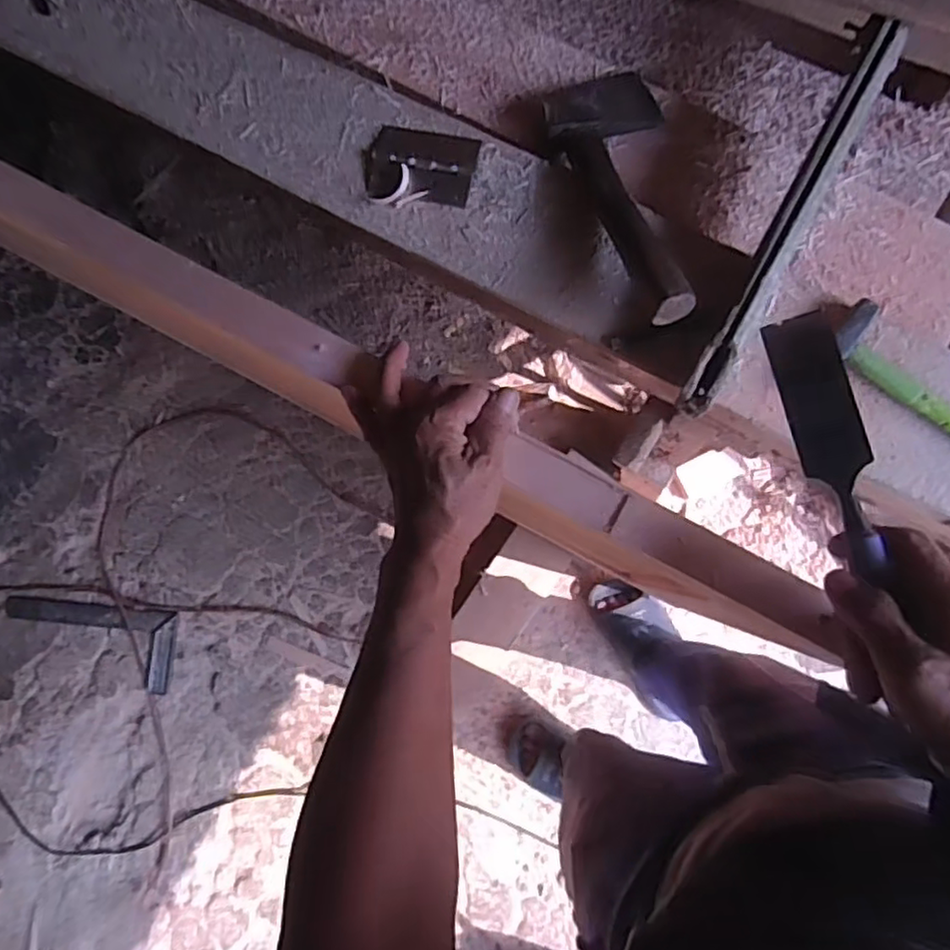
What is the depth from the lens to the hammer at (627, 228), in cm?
59.5
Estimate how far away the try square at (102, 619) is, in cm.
129.9
